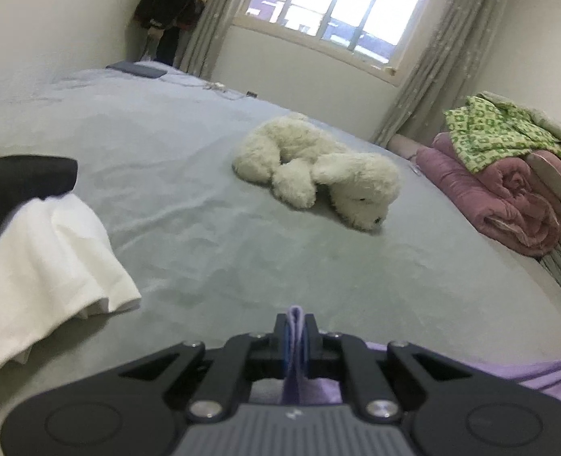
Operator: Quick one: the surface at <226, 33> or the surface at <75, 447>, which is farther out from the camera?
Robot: the surface at <226, 33>
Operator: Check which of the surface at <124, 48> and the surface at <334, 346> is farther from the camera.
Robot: the surface at <124, 48>
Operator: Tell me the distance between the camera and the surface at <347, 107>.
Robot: 2.2 metres
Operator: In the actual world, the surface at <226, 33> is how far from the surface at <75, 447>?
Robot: 2.5 metres
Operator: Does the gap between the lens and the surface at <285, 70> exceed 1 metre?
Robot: yes
